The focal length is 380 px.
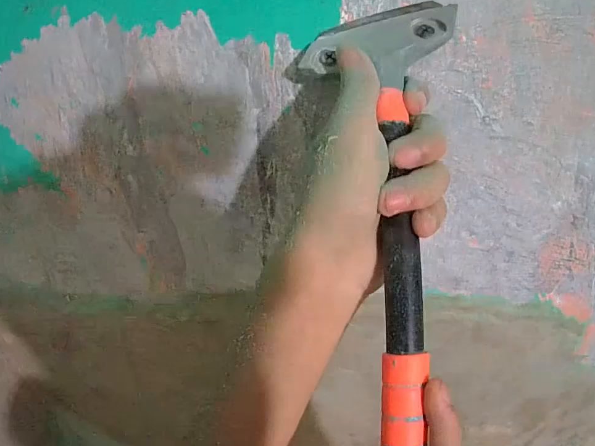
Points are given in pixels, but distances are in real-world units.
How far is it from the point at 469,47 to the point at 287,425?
11.12 inches

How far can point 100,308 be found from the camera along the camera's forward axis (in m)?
0.396

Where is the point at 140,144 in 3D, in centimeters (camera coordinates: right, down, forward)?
(-12.5, -6.6, 28.5)

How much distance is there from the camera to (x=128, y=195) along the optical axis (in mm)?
311

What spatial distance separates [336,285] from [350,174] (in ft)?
0.188

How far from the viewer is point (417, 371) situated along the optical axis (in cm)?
16.4

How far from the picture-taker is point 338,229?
0.578ft

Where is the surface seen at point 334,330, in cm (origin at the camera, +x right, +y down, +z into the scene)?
(2.1, 6.0, 20.7)

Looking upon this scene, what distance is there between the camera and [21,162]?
0.949 feet

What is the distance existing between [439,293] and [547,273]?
4.66 inches

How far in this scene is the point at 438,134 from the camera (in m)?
0.177

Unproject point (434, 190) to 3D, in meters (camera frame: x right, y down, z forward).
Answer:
(0.069, -0.018, 0.183)

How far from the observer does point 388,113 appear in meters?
0.192

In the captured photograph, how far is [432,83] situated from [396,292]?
15.6 centimetres

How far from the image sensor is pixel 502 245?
30.9 centimetres

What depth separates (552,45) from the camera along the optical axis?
8.19 inches

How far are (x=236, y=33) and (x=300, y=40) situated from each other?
4.3 centimetres

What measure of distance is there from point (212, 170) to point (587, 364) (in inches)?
21.01
